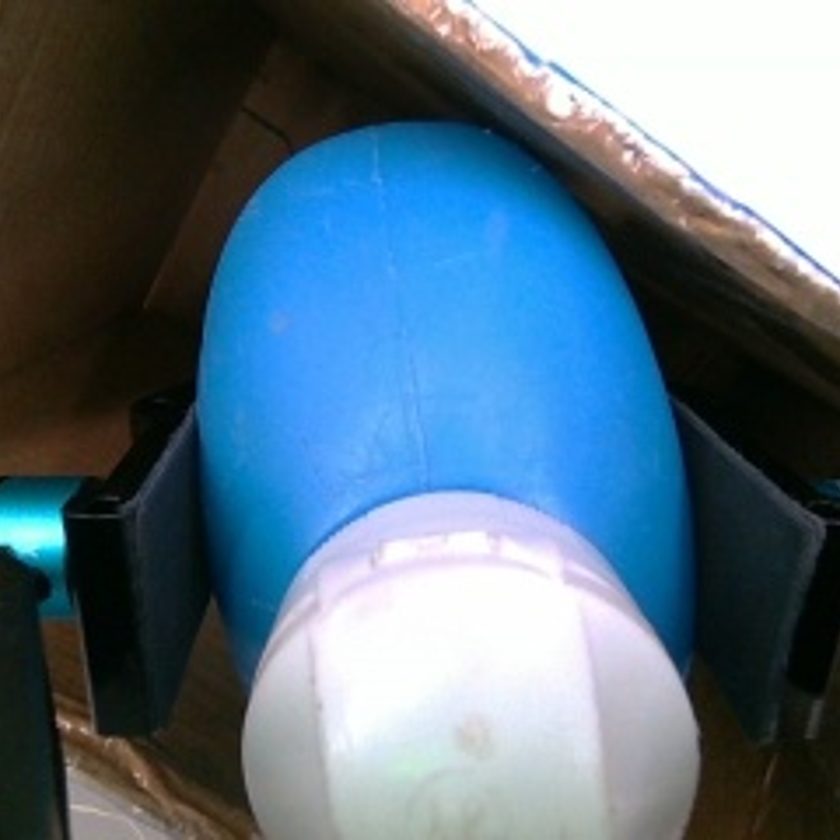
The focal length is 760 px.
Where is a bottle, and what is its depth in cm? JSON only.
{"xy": [442, 463], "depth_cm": 7.8}
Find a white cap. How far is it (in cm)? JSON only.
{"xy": [470, 708], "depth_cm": 5.6}
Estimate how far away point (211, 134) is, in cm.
21.3
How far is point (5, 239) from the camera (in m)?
0.127
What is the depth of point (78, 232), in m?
0.158
